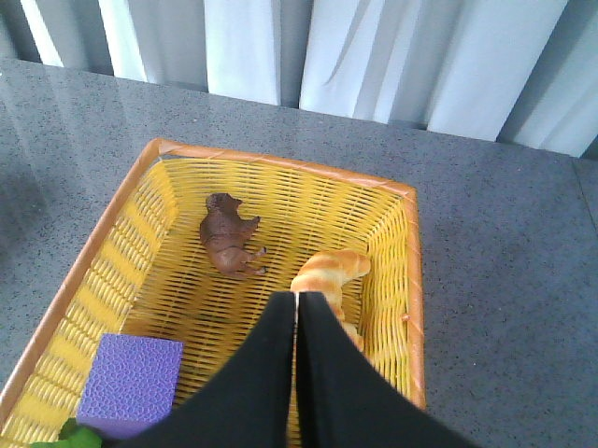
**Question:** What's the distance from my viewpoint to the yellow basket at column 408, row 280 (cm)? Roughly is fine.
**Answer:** 42

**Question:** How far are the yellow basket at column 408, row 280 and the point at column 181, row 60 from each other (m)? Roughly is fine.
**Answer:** 0.45

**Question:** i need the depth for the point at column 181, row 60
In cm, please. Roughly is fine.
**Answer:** 65

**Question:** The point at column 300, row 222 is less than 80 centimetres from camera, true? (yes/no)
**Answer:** Yes

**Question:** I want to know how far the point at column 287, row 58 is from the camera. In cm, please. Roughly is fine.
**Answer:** 61

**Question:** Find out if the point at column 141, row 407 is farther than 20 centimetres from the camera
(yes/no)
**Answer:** Yes

